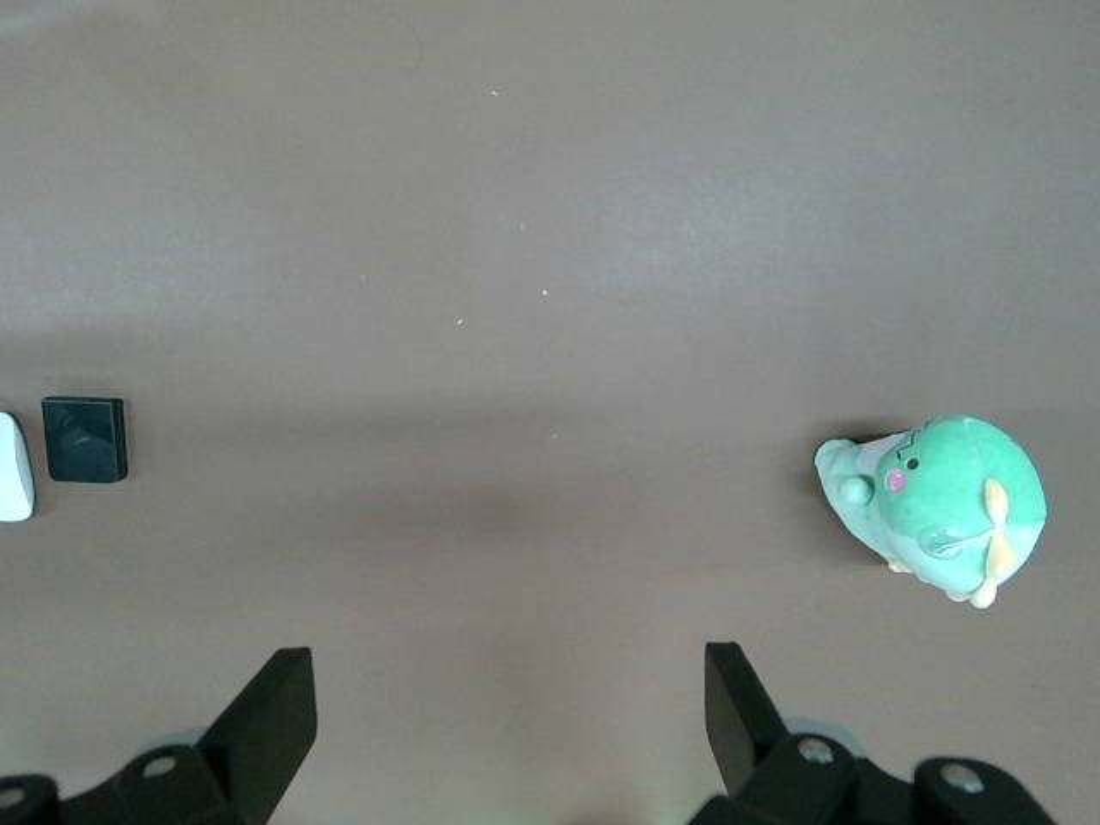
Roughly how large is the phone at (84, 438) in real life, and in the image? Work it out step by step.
Physical size ≈ 8.4 cm
Endpoints: (84, 397), (84, 482)
Apparent size = 482 − 397 = 85 px
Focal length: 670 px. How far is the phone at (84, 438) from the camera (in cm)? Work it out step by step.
Depth = focal length × physical size ÷ apparent size = 670 × 8.4 ÷ 85 = 66.2 cm
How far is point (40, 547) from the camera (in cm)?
68.5
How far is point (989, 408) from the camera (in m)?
0.592
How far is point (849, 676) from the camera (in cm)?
64.6
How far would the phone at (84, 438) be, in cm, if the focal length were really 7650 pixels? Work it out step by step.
Depth = focal length × physical size ÷ apparent size = 7650 × 8.4 ÷ 85 = 756.0 cm
